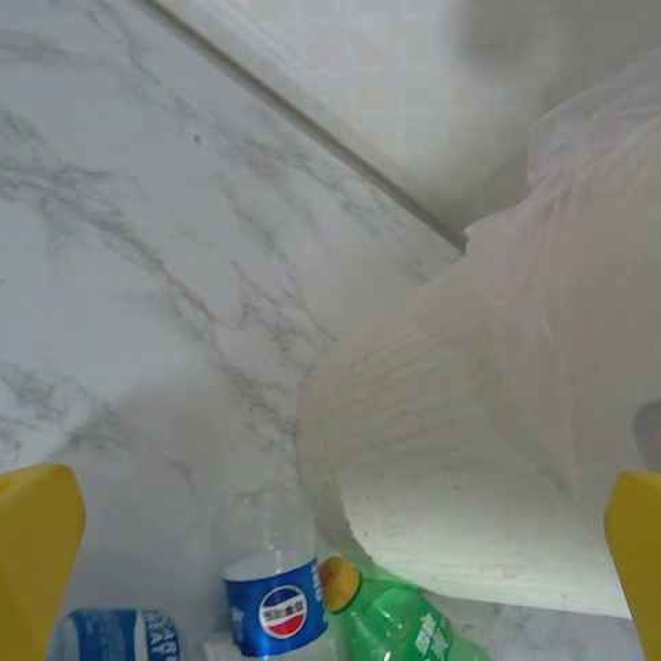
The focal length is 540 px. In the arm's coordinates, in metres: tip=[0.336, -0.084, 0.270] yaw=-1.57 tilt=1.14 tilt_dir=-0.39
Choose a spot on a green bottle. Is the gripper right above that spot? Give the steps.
Green bottle: pixel (387, 620)
Going straight down, the gripper lands at: (25, 561)
Offset right in the image ≈ 0.210 m
Offset up in the image ≈ -0.025 m
Image right, in the arm's axes = (cos(yaw), sin(yaw)) = (cos(-1.57), sin(-1.57)) = (0.001, -1.000)
Image up, in the arm's axes = (-sin(yaw), cos(yaw)) = (1.000, 0.001)
Move = offset right × image right + offset up × image up = 0.210 × (0.001, -1.000) + (-0.025) × (1.000, 0.001) = (-0.025, -0.210) m
New position = tip + move = (0.336, -0.084) + (-0.025, -0.210) = (0.311, -0.294) m
Length of the move = √((-0.025)² + (-0.210)²) = 0.211 m
Lined up (within 0.02 m)? 0.211 ≥ 0.02, so no
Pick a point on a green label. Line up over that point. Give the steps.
Green label: pixel (433, 641)
Going straight down, the gripper lands at: (25, 561)
Offset right in the image ≈ 0.236 m
Offset up in the image ≈ -0.036 m
Image right, in the arm's axes = (cos(yaw), sin(yaw)) = (cos(-1.57), sin(-1.57)) = (0.001, -1.000)
Image up, in the arm's axes = (-sin(yaw), cos(yaw)) = (1.000, 0.001)
Move = offset right × image right + offset up × image up = 0.236 × (0.001, -1.000) + (-0.036) × (1.000, 0.001) = (-0.036, -0.236) m
New position = tip + move = (0.336, -0.084) + (-0.036, -0.236) = (0.300, -0.320) m
Length of the move = √((-0.036)² + (-0.236)²) = 0.239 m
Lined up already (within 0.02 m)? 0.239 ≥ 0.02, so no
